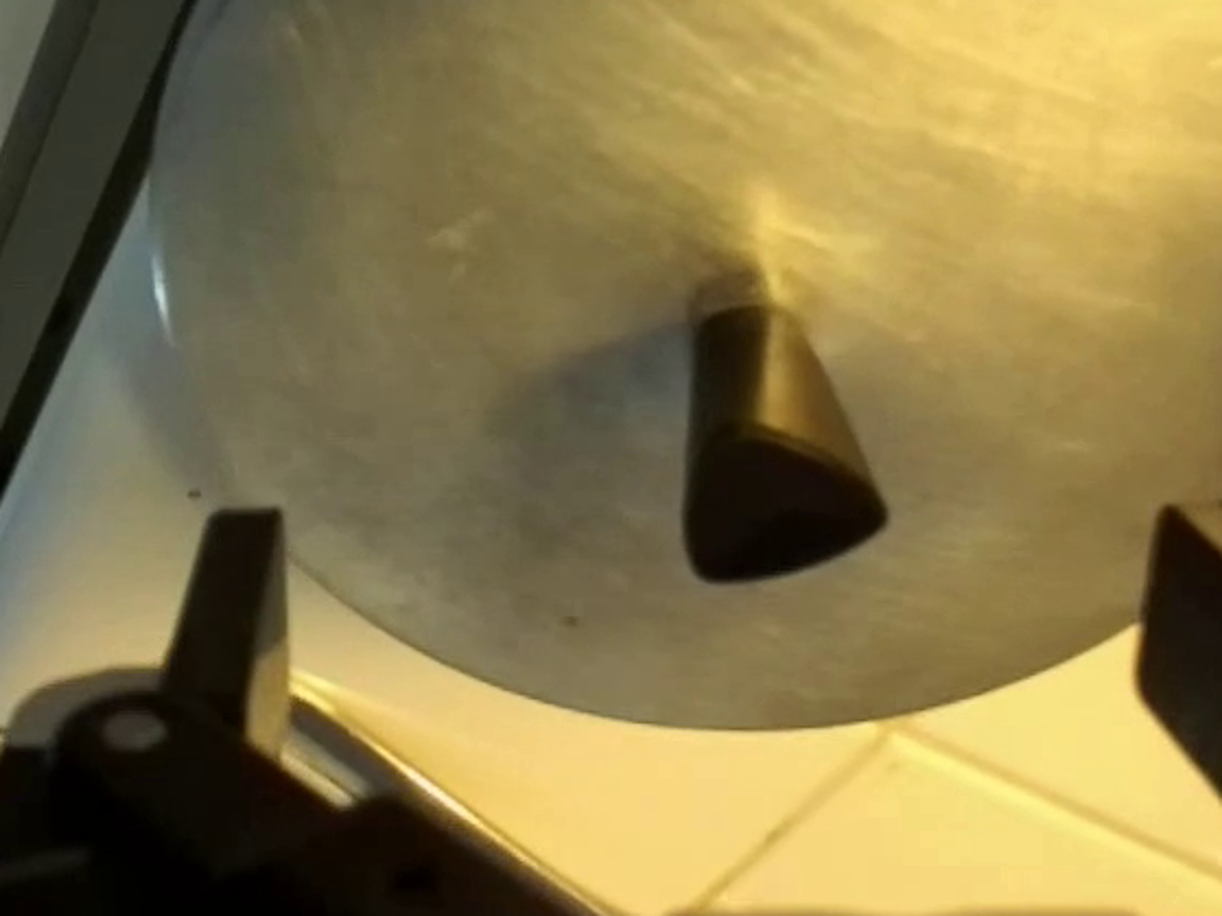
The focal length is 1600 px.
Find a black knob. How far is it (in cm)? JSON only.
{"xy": [788, 508], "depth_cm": 17.2}
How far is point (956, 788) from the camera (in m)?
0.281
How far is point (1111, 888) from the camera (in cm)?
29.2
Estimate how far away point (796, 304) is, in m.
0.197
